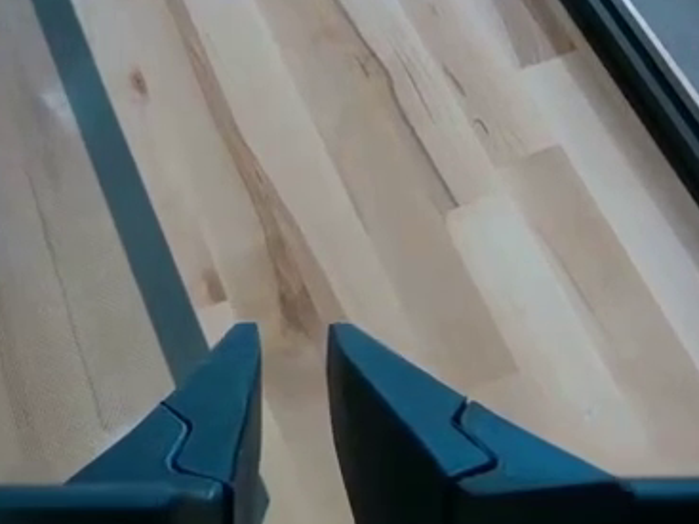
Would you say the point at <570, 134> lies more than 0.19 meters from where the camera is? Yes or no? Yes
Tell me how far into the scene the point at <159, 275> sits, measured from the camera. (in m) 0.341
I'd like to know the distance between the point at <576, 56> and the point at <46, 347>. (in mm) 367
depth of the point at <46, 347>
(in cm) 32.1
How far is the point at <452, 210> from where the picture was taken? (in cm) 37.3
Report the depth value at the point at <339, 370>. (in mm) 98
